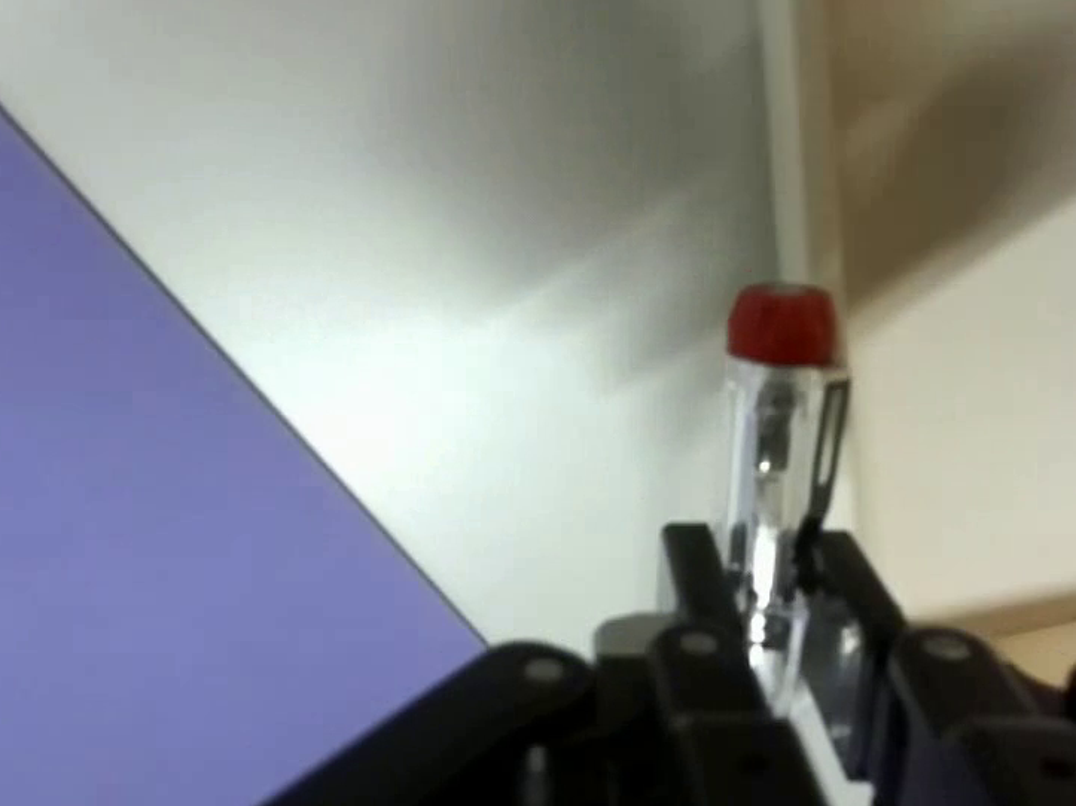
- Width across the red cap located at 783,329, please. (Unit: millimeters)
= 16
